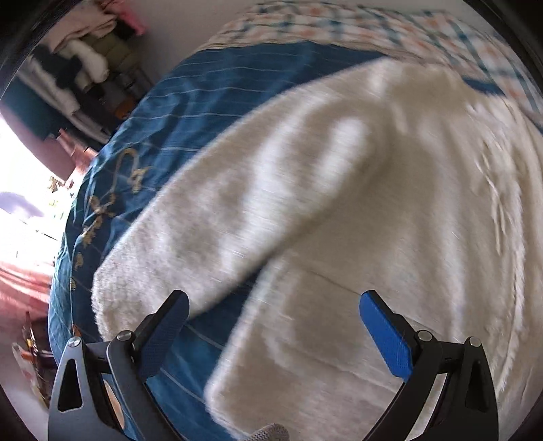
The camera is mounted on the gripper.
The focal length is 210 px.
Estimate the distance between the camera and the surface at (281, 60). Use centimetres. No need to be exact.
27
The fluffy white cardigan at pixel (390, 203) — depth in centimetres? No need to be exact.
15
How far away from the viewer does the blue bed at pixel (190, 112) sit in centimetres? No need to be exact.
27
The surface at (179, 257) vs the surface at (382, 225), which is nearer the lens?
surface at (382, 225)
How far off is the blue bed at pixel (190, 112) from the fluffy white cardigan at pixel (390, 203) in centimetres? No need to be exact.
30
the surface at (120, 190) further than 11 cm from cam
yes
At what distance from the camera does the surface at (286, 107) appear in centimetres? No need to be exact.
20
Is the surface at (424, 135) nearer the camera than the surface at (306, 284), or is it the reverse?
surface at (306, 284)
